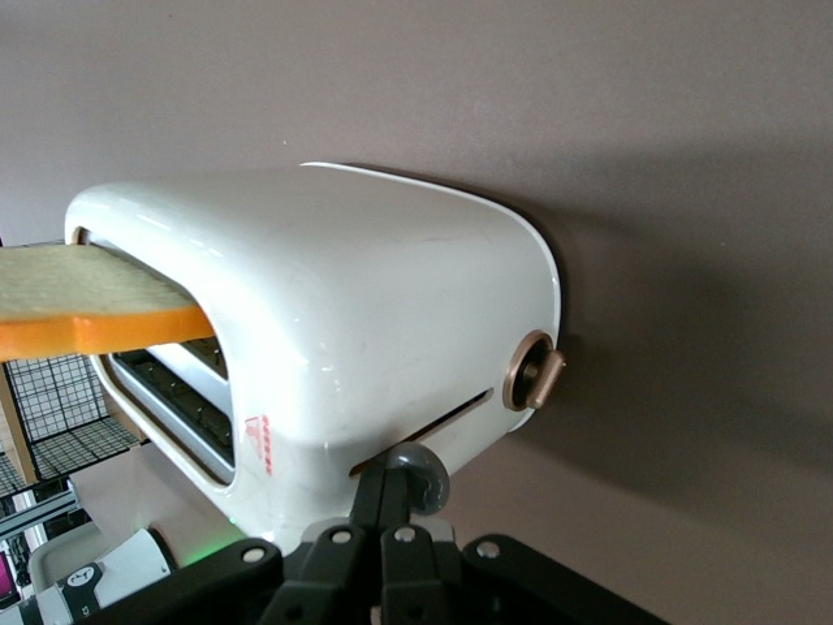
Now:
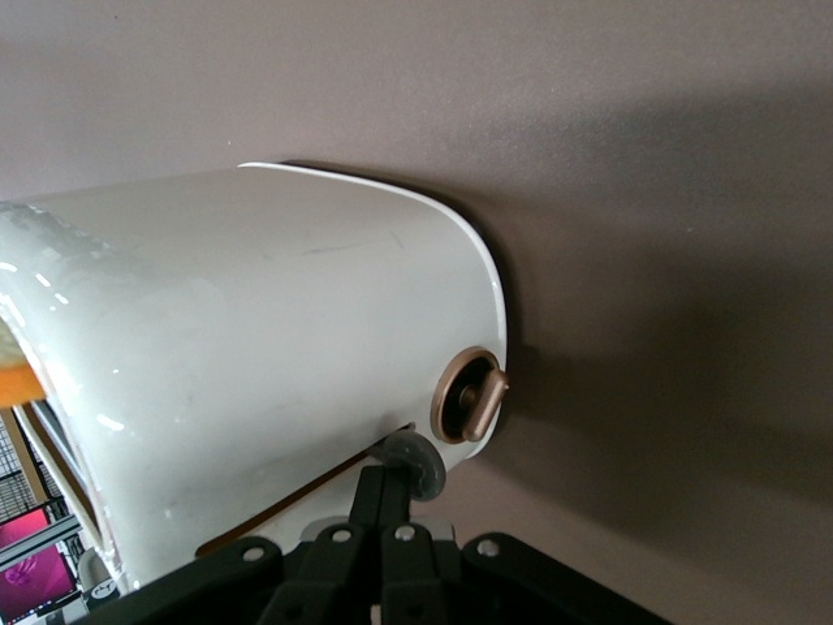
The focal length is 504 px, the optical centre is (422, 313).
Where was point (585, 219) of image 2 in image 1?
[634, 231]
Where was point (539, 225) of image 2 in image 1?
[593, 234]
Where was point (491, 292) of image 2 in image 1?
[551, 286]
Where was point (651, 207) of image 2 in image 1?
[692, 224]
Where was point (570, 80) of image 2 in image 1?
[632, 118]
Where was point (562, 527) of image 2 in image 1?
[588, 493]
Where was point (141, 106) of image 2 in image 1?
[186, 100]
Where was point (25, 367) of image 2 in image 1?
[181, 323]
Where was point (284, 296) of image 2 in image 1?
[413, 275]
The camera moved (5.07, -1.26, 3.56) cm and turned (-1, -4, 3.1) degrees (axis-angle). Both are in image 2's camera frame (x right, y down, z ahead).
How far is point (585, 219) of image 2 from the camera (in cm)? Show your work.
Match in image 1: (634, 231)
Lens distortion: small
Corrected for the turn = (634, 231) rotated by (1, 4, -3.1) degrees = (672, 206)
Disparity in x = 672 − 585 = 87 px
Pixels from centre = 672 − 422 = 250 px
Depth = (focal length × move right − pixels from centre × move ahead) ÷ disparity = (504 × 5.07 − 250 × 3.56) ÷ 87 = (2555.28 − 890) ÷ 87 = 1665.28 ÷ 87 = 19.1 cm
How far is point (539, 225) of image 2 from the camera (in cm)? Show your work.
Match in image 1: (593, 234)
Lens distortion: small
Corrected for the turn = (593, 234) rotated by (1, 4, -3.1) degrees = (629, 212)
Disparity in x = 629 − 539 = 90 px
Pixels from centre = 629 − 422 = 207 px
Depth = (focal length × move right − pixels from centre × move ahead) ÷ disparity = (504 × 5.07 − 207 × 3.56) ÷ 90 = (2555.28 − 736.92) ÷ 90 = 1818.36 ÷ 90 = 20.2 cm
